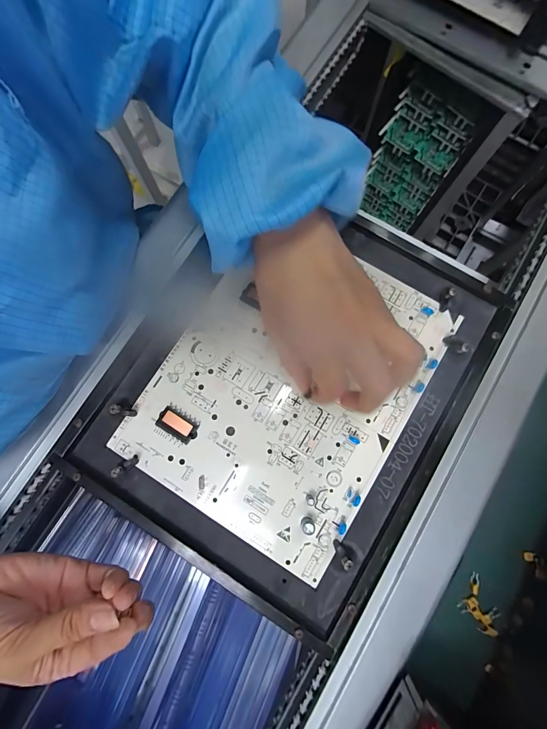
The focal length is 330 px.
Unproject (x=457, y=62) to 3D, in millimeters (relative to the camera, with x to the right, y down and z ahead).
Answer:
(224, -370, 398)

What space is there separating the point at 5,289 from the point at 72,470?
0.162m

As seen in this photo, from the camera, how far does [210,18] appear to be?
0.634 ft

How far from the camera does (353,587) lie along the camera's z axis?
0.253m

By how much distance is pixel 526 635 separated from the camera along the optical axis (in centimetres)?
24.6

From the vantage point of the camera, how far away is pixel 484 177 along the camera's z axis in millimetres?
1029

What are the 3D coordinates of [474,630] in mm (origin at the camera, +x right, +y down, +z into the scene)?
(154, 205, 251)

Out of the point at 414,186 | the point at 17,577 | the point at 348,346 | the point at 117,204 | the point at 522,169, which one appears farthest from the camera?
the point at 522,169

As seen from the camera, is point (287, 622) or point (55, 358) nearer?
point (55, 358)

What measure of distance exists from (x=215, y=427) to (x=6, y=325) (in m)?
0.161

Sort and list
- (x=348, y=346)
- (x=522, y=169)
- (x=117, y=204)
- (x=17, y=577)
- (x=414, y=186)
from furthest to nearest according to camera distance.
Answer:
(x=522, y=169) > (x=414, y=186) > (x=117, y=204) > (x=17, y=577) > (x=348, y=346)

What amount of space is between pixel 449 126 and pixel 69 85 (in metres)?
0.527

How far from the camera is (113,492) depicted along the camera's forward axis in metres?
0.268

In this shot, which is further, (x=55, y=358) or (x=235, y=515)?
(x=235, y=515)

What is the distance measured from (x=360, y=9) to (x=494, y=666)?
25.04 inches

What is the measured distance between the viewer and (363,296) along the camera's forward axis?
7.91 inches

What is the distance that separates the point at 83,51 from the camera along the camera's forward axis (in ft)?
0.626

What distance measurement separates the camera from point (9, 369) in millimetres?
197

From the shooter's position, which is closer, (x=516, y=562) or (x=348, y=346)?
(x=348, y=346)

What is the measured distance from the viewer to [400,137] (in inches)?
21.35

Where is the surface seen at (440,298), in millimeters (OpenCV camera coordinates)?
(153, -61, 299)

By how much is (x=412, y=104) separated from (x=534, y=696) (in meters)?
0.704

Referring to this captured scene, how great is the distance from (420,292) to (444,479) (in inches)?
6.47
